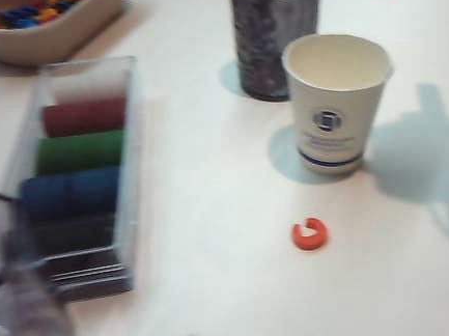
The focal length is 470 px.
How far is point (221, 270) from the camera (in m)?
0.30
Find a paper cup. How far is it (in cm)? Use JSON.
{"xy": [339, 74], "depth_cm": 35.6}
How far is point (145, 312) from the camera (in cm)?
27.7
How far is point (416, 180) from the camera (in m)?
0.35
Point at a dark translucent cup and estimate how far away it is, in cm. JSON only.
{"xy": [285, 20], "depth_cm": 37.4}
